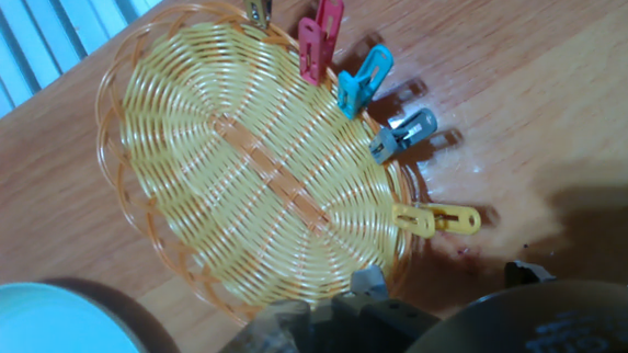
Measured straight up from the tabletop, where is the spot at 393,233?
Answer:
Approx. 27 mm
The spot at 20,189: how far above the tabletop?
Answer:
Approx. 0 mm
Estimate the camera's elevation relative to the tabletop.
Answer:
Approx. 302 mm
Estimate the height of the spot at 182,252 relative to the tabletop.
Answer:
Approx. 33 mm
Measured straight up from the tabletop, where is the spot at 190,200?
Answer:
Approx. 17 mm
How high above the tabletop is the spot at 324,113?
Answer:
Approx. 16 mm
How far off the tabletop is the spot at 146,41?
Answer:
Approx. 37 mm
